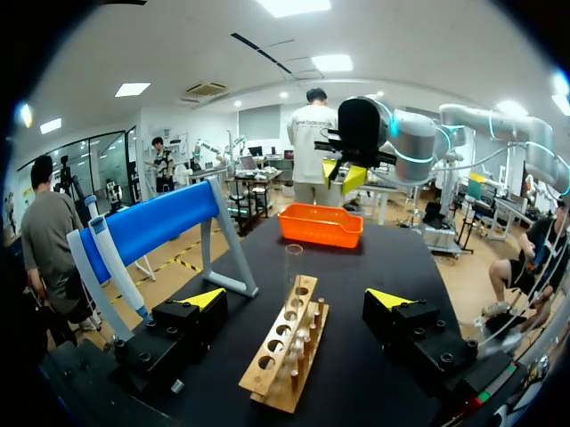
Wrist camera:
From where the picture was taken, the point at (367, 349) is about 1 ft away.
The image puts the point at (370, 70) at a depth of 8 ft.
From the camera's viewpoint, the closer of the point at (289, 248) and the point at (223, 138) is the point at (289, 248).
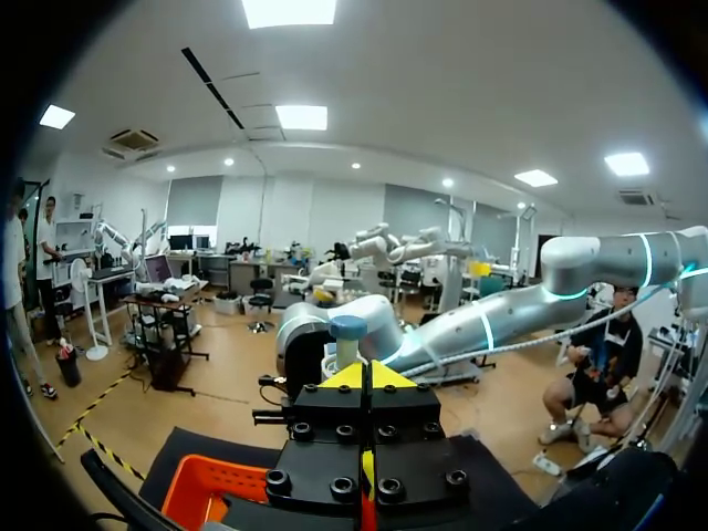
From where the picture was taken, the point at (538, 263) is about 18 ft away.
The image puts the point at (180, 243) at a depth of 13 ft.
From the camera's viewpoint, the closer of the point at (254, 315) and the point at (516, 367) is the point at (516, 367).
